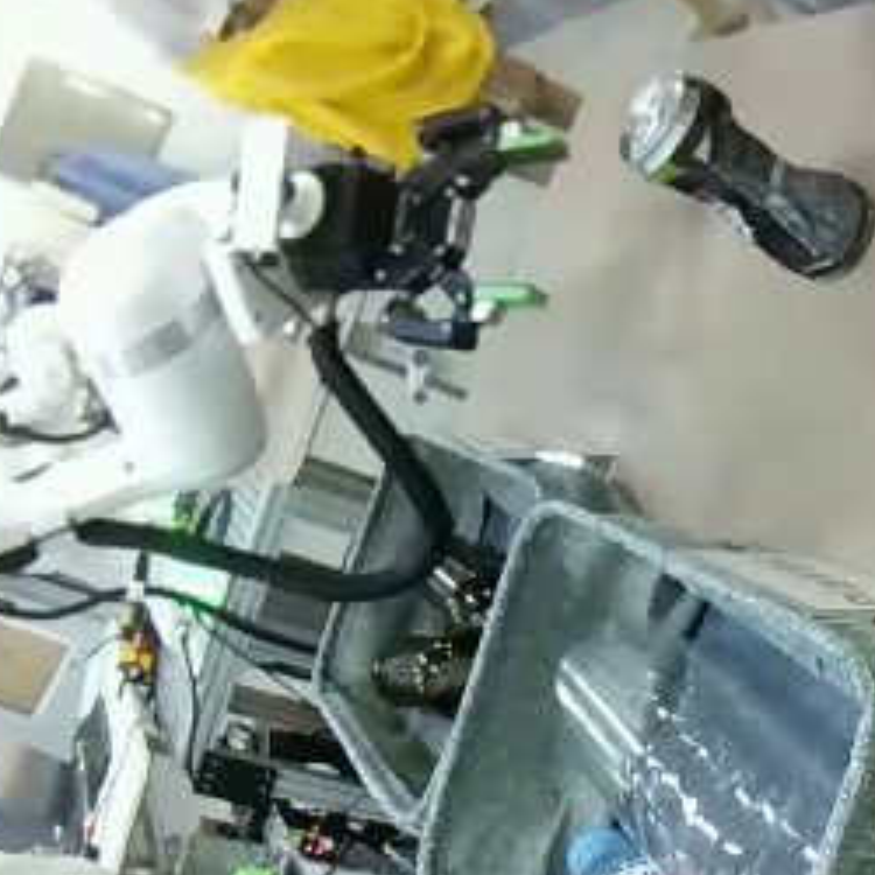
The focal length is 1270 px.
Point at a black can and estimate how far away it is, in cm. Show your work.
Position in the image: (743, 180)
Opposite edges: (636, 103), (862, 250)
Span in pixels = √((862 - 636)² + (250 - 103)²) = 270 px
Real span ≈ 13.9 cm
Depth = focal length · real span / span in pixels = 1270 · 13.9 / 270 = 65.4 cm
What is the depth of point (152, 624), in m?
2.502
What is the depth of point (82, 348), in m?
0.793
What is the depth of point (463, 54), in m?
2.445
